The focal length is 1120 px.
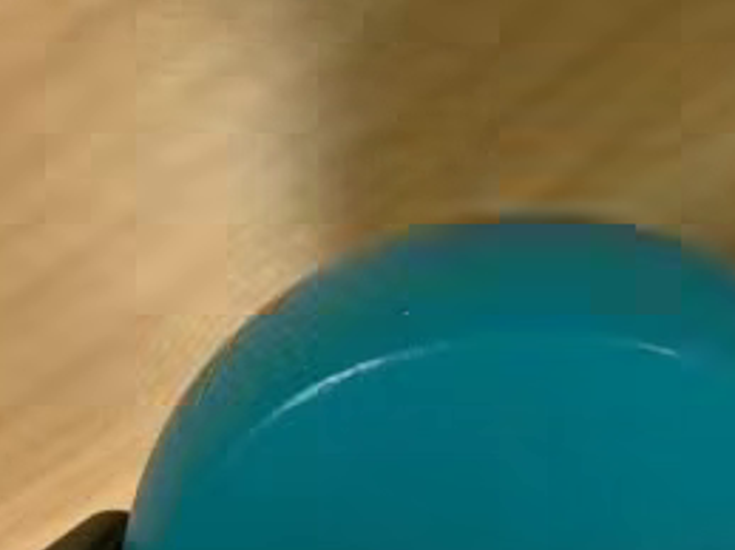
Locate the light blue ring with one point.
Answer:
[529, 477]

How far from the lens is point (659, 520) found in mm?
76

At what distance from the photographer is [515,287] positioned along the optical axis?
3.04 inches

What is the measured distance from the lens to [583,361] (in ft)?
0.242

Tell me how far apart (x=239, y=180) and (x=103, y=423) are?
1.51 inches

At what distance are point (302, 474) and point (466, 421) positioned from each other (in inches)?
0.48

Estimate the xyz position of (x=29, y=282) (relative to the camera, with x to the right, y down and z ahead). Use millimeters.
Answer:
(-40, 1, 141)

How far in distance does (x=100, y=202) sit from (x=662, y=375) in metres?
0.082

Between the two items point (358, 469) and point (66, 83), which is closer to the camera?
point (358, 469)

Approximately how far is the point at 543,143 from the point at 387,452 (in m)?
0.057

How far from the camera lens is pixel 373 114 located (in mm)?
126

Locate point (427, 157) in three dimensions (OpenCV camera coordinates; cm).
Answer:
(0.7, -1.4, 12.7)

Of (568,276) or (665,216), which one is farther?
(665,216)

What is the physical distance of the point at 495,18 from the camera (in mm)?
120

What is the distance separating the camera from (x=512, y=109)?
4.86 inches

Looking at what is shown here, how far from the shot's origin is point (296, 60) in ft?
0.411

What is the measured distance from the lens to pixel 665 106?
0.395ft
